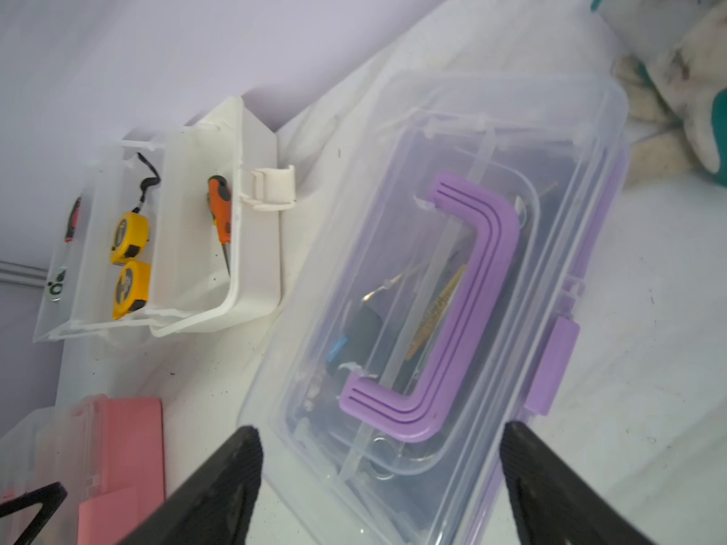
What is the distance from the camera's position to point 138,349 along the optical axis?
53.2 centimetres

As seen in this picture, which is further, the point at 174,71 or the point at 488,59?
the point at 174,71

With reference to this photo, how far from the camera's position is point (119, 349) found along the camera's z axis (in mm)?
564

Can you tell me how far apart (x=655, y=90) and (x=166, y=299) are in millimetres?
508

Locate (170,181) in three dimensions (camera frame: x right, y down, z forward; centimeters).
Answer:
(-27.2, -12.0, 44.7)

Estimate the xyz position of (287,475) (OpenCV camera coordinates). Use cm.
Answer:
(-7.9, 19.9, 32.9)

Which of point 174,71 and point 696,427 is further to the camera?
point 174,71

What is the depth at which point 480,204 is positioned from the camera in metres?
0.169

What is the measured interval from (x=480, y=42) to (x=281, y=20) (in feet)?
0.784

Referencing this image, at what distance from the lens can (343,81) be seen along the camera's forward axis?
1.470 feet

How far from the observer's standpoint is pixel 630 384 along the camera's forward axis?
0.676 feet

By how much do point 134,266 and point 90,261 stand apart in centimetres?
7.5

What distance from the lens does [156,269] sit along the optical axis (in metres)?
0.387

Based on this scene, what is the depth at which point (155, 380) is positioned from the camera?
486 mm

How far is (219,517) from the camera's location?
78 millimetres

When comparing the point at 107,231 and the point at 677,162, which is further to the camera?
the point at 107,231

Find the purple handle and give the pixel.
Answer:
(475,301)

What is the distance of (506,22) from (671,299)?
0.314 meters
